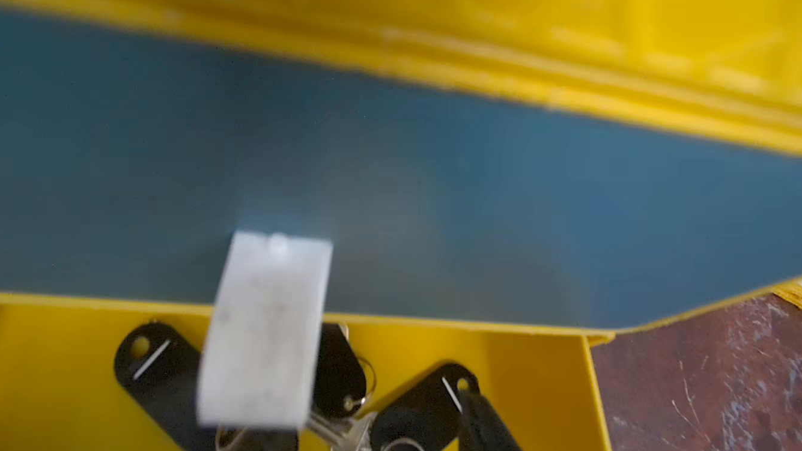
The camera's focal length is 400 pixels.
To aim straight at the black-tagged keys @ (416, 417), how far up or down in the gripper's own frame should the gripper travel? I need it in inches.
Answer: 2.1 in down
